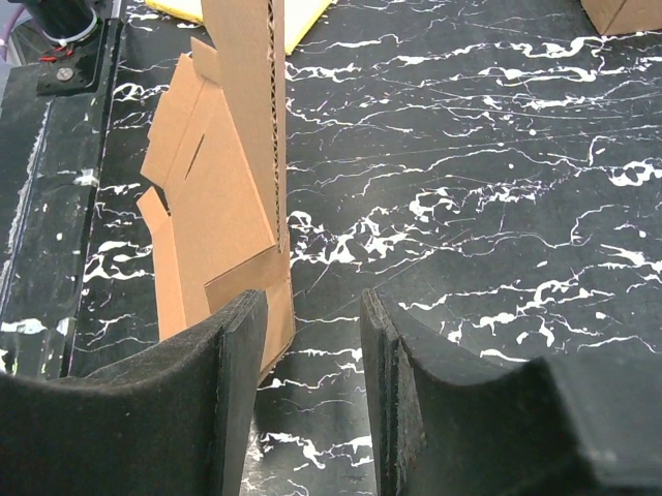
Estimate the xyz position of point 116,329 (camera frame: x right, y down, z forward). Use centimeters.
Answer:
(-18.7, 6.7, 35.1)

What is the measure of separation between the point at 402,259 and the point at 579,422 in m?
0.332

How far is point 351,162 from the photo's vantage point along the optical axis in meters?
0.404

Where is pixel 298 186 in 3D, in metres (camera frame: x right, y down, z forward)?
(-0.032, -0.064, 0.397)

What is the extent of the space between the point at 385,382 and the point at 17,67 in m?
0.624

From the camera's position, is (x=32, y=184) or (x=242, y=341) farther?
(x=32, y=184)

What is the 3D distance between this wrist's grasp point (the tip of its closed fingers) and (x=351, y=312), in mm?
199

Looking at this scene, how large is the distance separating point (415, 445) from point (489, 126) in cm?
40.8

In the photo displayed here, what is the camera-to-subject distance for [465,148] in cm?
40.2

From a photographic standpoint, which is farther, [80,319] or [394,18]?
[394,18]

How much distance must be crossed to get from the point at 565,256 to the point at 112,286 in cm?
40.4

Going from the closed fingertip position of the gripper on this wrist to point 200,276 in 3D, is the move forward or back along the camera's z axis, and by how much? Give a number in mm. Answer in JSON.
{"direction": "forward", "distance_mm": 145}

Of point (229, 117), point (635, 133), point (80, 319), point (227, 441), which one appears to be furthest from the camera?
point (635, 133)

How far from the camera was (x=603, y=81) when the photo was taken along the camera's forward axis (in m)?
0.426

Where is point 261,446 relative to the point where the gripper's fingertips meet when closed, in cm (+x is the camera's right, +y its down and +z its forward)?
(-4.5, 13.1, 15.7)

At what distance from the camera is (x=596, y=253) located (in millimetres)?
350

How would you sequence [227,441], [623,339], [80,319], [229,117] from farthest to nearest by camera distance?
[80,319] → [623,339] → [229,117] → [227,441]

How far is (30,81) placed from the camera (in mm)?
484

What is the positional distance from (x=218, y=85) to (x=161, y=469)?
29.5 cm

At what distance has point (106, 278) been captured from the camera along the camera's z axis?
37.1 cm

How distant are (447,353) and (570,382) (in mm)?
54

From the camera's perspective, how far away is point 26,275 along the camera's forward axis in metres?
0.381

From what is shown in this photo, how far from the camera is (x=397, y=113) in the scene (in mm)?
426

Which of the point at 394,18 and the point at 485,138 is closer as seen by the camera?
the point at 485,138

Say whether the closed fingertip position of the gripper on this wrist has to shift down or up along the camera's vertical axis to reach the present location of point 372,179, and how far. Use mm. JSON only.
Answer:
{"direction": "up", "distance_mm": 87}

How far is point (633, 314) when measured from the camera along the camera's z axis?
0.327 meters

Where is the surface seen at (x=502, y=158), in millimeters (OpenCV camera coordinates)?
(166, -91, 395)
